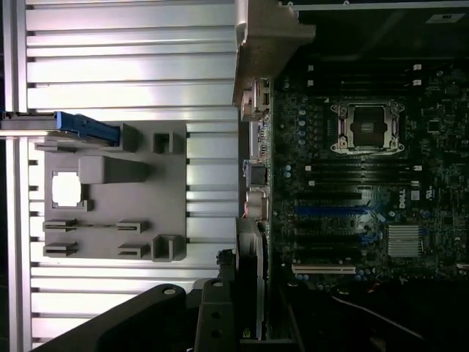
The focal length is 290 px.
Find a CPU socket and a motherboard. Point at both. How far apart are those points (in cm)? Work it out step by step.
CPU socket: at (368, 124), depth: about 39.8 cm
Motherboard: at (370, 139), depth: about 39.8 cm
Offset across the image: about 2.1 cm
Depth offset = 39.8 - 39.8 = 0.0 cm
Distance = sqrt(offset across the image^2 + depth offset^2) = sqrt(2.1^2 + 0.0^2) = 2.1 cm
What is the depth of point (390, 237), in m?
0.40
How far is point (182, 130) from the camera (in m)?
0.43
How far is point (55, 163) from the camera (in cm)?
43.6
